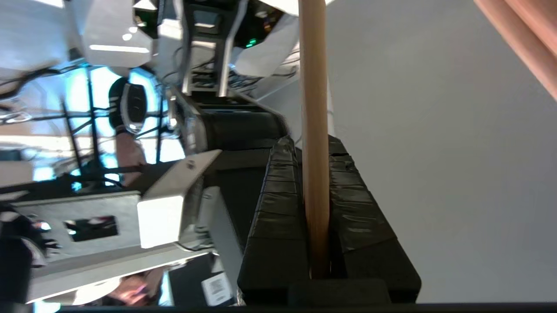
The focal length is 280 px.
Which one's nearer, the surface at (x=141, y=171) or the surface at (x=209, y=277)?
surface at (x=141, y=171)
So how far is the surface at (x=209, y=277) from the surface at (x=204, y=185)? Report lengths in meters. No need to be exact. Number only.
0.77
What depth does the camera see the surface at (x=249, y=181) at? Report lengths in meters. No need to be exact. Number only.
0.39
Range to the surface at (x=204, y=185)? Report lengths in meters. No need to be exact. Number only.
0.38
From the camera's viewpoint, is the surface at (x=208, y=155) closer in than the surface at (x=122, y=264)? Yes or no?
Yes
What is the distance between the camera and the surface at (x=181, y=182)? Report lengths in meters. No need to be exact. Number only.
0.36
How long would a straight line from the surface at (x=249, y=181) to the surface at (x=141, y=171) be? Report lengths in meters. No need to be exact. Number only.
0.14
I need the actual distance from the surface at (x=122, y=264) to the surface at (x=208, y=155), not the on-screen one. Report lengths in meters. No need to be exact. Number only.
0.60
